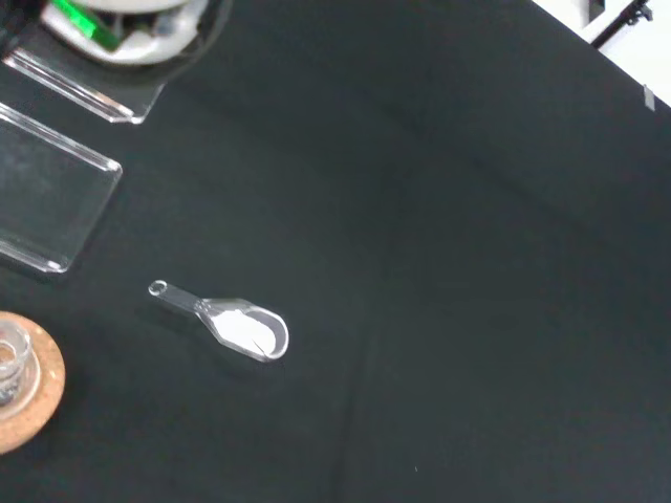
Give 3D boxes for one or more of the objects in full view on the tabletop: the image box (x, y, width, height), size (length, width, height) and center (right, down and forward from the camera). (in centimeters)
- clear scoop with powder: [149, 281, 140, 81]; [10.3, 3.0, 2.2]; [-8.2, 5.0, 46.1] cm

